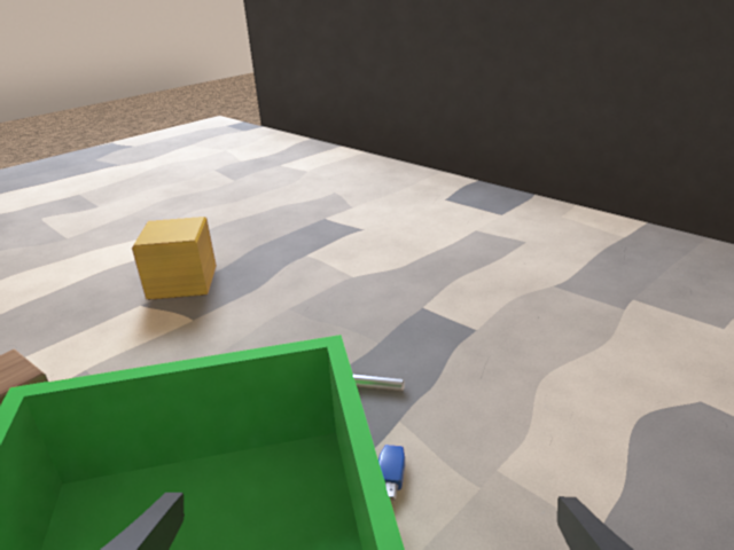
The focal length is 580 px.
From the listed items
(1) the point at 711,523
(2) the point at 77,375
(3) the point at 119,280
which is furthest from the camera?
(3) the point at 119,280

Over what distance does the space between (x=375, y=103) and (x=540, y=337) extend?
1.565 ft

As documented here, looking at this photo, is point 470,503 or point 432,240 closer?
point 470,503

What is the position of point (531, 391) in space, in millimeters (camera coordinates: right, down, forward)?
(84, 59, 293)

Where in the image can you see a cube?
(174, 258)

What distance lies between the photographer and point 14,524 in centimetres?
20.6

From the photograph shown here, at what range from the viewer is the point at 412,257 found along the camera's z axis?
42.8cm

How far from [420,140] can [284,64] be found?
26.1 centimetres

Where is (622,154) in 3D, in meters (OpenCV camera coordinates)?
(0.235, -0.111, 0.530)

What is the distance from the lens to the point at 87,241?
483 millimetres

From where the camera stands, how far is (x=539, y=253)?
1.385 feet

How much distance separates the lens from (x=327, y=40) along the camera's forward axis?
0.746 m

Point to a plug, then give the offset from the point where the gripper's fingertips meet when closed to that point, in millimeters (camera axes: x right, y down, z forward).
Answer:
[392, 468], offset (10, 23, 98)

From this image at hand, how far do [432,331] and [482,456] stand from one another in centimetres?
9.9

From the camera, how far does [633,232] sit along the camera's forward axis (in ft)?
1.462

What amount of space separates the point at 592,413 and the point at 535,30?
0.403m

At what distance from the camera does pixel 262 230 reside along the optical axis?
0.484 m

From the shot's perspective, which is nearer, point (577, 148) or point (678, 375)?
point (678, 375)

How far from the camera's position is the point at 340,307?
372mm
